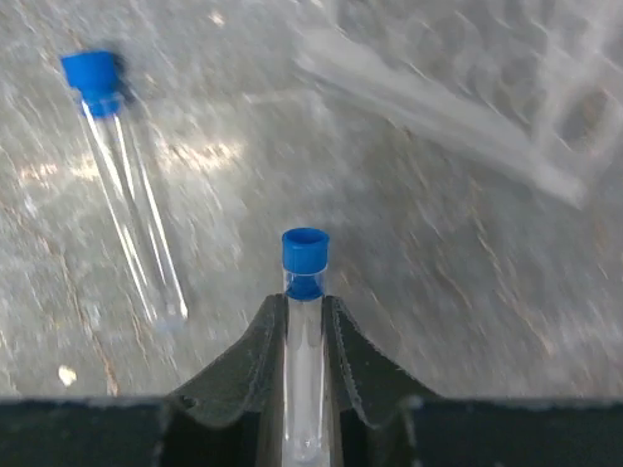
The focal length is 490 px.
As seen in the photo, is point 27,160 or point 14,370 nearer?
point 27,160

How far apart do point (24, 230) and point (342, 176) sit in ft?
0.341

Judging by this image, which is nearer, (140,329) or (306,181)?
(306,181)

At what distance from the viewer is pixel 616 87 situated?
14.1 cm

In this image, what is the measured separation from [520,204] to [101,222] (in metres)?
0.133

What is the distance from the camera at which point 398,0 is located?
132 millimetres

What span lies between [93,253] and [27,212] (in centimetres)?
2.4

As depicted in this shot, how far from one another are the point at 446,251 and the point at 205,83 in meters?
0.091

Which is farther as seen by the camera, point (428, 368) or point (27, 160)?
point (428, 368)

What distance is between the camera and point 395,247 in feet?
0.525

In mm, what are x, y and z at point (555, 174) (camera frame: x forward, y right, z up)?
(151, 75, 18)

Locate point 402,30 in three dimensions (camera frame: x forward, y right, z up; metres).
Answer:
(0.135, 0.025, 0.055)

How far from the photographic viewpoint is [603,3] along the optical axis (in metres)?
0.132

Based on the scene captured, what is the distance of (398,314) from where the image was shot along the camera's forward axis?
0.170 meters

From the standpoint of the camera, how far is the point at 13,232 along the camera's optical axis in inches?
6.23

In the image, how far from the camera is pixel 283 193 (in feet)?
0.502

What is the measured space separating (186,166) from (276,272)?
0.044 m

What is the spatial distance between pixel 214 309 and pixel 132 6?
0.313 feet

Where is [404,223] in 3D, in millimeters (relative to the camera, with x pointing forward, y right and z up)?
(157, 30, 3)

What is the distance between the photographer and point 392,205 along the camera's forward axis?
0.508ft

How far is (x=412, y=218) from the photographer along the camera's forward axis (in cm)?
15.6
